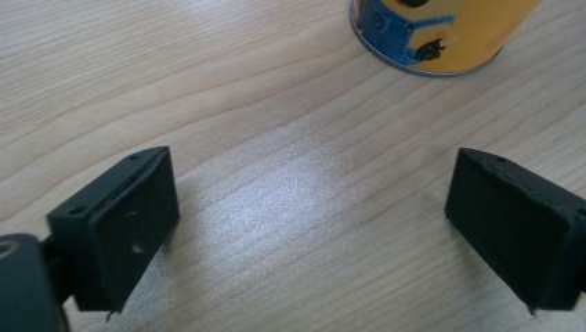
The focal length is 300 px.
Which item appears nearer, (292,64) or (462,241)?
(462,241)

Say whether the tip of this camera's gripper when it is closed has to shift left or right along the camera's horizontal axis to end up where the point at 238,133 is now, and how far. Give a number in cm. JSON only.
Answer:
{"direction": "left", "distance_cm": 3.0}

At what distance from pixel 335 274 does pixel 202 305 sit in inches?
1.59

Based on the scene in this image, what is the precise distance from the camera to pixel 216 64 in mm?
123

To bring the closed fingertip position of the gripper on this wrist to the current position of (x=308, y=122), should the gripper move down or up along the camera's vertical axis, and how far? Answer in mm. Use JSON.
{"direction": "up", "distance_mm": 18}

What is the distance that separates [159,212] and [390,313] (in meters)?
0.07

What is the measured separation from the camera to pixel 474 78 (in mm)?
122

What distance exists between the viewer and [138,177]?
0.200ft

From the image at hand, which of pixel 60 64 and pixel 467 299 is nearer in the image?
pixel 467 299

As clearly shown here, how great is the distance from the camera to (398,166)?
10.6 centimetres

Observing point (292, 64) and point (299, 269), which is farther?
point (292, 64)

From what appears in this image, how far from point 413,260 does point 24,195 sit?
13.0 centimetres

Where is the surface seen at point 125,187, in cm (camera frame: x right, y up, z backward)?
(-3.2, -0.4, -5.7)

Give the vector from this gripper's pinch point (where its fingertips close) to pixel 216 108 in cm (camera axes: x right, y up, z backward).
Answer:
(-3.9, 2.4, -0.3)

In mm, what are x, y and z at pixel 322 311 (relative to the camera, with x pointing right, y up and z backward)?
(9, -43, -87)

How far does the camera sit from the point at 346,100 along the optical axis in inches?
4.59

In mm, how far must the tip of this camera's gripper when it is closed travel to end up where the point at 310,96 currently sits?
30

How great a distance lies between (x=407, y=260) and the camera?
3.67 inches

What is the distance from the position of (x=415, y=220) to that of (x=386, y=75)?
60 mm

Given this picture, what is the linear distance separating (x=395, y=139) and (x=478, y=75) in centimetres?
4.9

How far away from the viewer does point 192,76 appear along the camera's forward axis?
0.395ft

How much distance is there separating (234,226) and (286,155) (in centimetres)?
3.0

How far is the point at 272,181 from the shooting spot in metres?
0.10

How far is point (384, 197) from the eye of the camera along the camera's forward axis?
3.99 inches

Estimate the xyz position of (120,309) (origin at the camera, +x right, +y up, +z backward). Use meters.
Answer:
(-0.031, -0.026, -0.054)
